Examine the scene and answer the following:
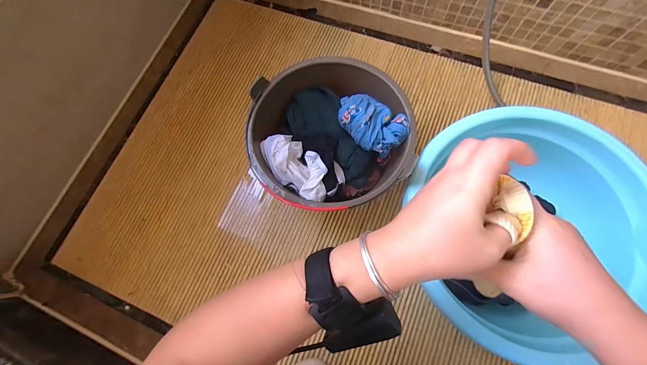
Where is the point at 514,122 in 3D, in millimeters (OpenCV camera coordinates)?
(332, -103, 481)

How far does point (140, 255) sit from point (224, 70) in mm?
474

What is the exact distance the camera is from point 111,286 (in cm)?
56.2

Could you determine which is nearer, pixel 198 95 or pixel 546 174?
pixel 546 174

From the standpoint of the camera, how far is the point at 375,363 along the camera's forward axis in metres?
0.514

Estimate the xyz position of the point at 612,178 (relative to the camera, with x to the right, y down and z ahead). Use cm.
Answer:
(47.8, -0.7, 45.8)

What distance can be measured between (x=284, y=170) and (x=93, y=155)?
50.5 centimetres

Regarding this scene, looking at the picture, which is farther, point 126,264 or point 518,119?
point 126,264

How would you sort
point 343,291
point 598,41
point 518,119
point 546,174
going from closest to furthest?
point 343,291
point 518,119
point 546,174
point 598,41

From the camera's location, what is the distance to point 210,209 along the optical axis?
614 millimetres

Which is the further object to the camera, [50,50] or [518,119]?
[50,50]

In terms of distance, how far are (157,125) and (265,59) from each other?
31.3cm

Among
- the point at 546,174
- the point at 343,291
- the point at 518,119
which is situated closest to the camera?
the point at 343,291

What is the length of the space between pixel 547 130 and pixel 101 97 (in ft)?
3.025

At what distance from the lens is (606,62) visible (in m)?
0.631

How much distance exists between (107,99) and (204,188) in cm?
32.1

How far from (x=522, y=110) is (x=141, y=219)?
0.768 metres

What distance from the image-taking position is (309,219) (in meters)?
0.592

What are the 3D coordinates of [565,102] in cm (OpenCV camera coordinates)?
(55.0, -18.1, 63.0)

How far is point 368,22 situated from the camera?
74.6cm

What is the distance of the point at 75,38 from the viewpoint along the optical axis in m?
0.580

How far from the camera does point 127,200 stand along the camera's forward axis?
0.604m

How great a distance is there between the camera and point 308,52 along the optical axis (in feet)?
2.314
